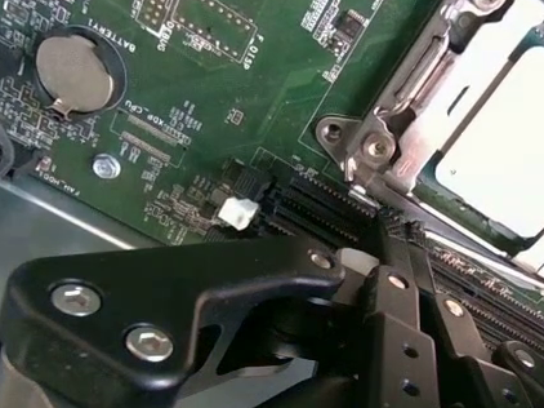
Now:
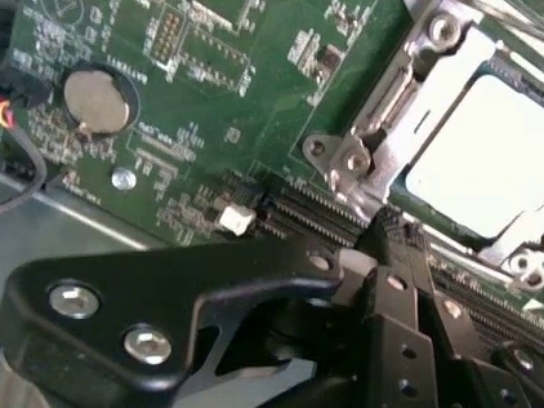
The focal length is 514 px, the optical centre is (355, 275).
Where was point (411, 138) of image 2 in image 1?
[444, 121]
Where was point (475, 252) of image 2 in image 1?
[509, 255]
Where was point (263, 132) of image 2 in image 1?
[270, 113]
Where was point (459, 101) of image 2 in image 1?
[502, 77]
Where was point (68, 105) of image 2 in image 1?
[41, 76]
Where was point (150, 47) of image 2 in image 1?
[139, 9]
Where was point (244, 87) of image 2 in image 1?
[249, 59]
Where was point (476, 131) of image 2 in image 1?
[520, 112]
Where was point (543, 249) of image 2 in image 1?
out of view
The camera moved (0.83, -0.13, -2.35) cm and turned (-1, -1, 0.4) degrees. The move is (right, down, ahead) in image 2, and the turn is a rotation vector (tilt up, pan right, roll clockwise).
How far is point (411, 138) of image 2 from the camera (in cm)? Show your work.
In image 1: (444, 121)
Lens distortion: small
Corrected for the turn = (444, 121) rotated by (1, 1, -0.4) degrees = (453, 110)
Disparity in x = 453 - 411 = 42 px
Pixels from centre = 453 - 355 = 98 px
Depth = (focal length × move right - pixels from centre × move ahead) / disparity = (514 × 0.83 - 98 × (-2.35)) / 42 = (426.62 - (-230.3)) / 42 = 656.92 / 42 = 15.6 cm
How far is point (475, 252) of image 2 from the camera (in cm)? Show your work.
In image 1: (509, 255)
Lens distortion: small
Corrected for the turn = (509, 255) rotated by (1, 1, -0.4) degrees = (519, 245)
Disparity in x = 519 - 475 = 44 px
Pixels from centre = 519 - 355 = 164 px
Depth = (focal length × move right - pixels from centre × move ahead) / disparity = (514 × 0.83 - 164 × (-2.35)) / 44 = (426.62 - (-385.4)) / 44 = 812.02 / 44 = 18.5 cm
